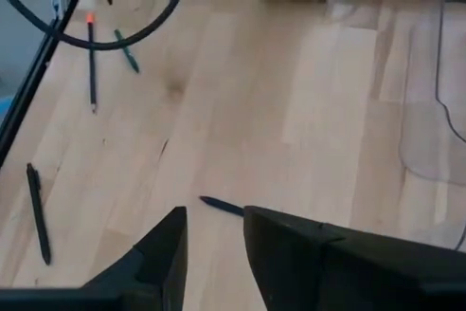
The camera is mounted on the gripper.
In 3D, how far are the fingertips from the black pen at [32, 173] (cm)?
About 39.2 cm
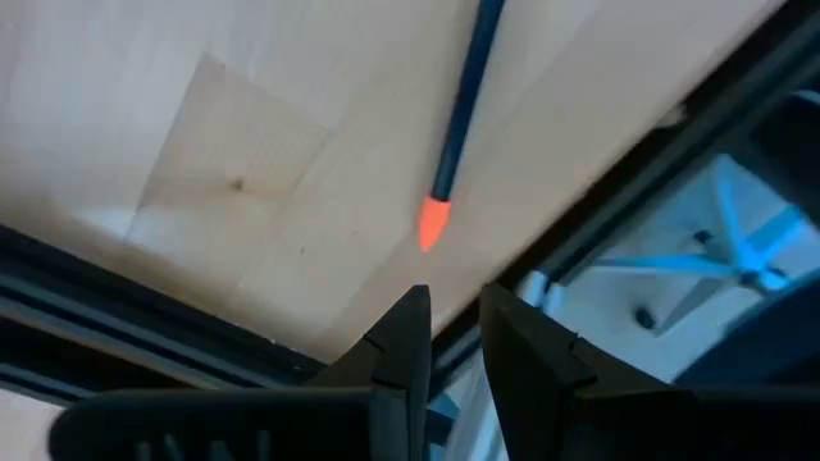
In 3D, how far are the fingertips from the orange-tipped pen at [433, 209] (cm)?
About 6.2 cm
